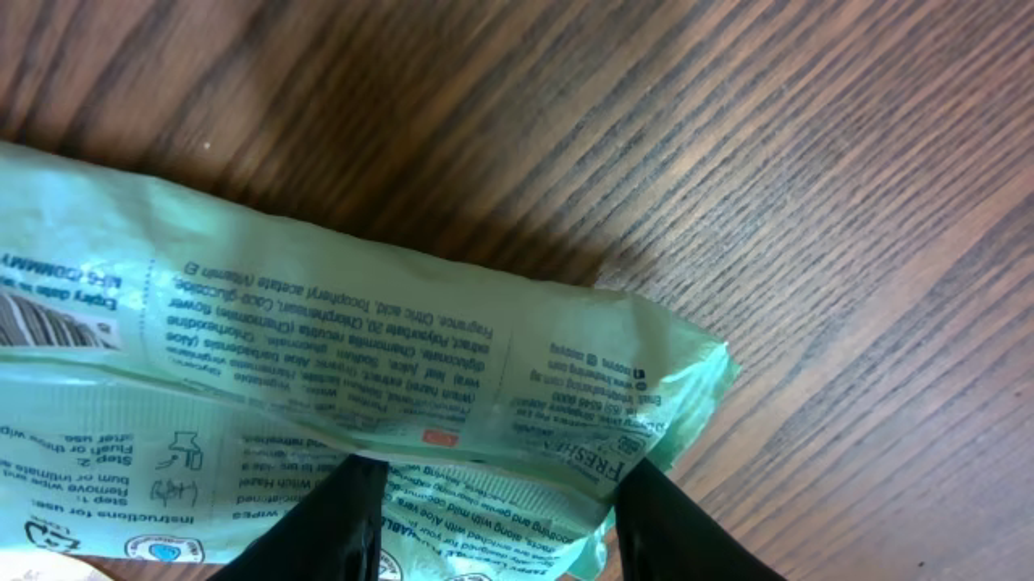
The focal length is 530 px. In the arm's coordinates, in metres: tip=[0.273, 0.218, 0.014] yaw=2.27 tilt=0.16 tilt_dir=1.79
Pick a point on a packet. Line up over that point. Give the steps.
Packet: at (246, 346)
Where the gripper would land: (511, 479)
Gap right in the picture ≈ -0.040 m
Gap up in the picture ≈ 0.032 m
Picture right, in the arm's axes = (cos(yaw), sin(yaw)) = (cos(2.27), sin(2.27)) = (-0.644, 0.765)
Picture up, in the arm's axes = (-sin(yaw), cos(yaw)) = (-0.765, -0.644)
Move = gap right × picture right + gap up × picture up = -0.040 × (-0.644, 0.765) + 0.032 × (-0.765, -0.644) = (0.001, -0.051) m
Goal = tip + move = (0.273, 0.218) + (0.001, -0.051) = (0.274, 0.167) m
Length of the move = √(0.001² + (-0.051)²) = 0.051 m
Lined up before the move (within 0.02 m)? 0.051 ≥ 0.02, so no
